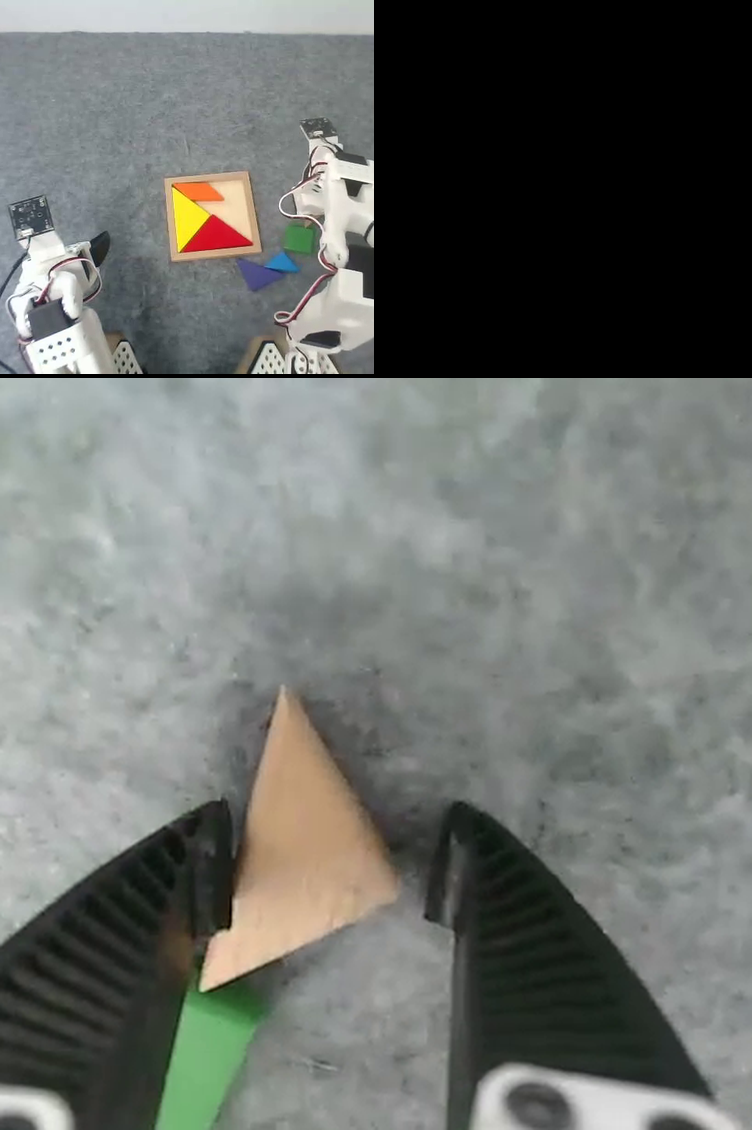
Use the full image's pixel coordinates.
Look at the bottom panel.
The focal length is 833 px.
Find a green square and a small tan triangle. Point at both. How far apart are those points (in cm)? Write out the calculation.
Green square: pixel (209, 1053), depth ≈ 13.1 cm
Small tan triangle: pixel (299, 829), depth ≈ 12.1 cm
Gap across the image ≈ 3.9 cm
Depth gap = 13.1 − 12.1 = 1.0 cm
Straight-line distance = √(gap across the image² + depth gap²) = √(3.9² + 1.0²) = 4.0 cm
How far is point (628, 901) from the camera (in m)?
0.130
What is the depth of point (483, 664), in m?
0.116
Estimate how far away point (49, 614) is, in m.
0.115
